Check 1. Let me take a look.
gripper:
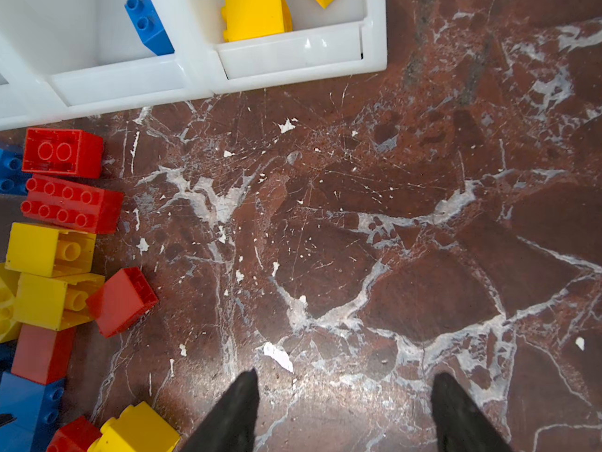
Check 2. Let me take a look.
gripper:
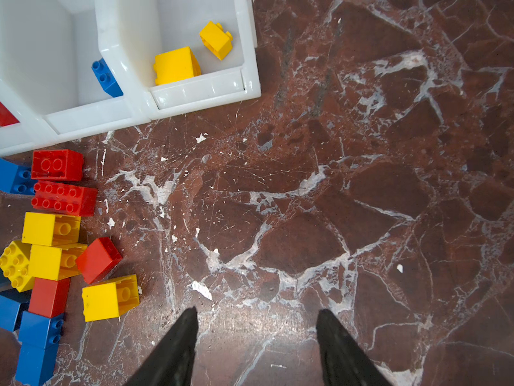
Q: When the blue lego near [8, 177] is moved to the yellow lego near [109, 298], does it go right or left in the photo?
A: right
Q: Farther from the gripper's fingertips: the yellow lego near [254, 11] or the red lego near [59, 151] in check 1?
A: the red lego
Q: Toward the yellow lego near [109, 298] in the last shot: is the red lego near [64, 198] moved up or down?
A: down
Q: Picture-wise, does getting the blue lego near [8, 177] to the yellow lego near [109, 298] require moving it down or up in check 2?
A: down
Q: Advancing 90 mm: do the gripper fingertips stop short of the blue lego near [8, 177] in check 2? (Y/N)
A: Y
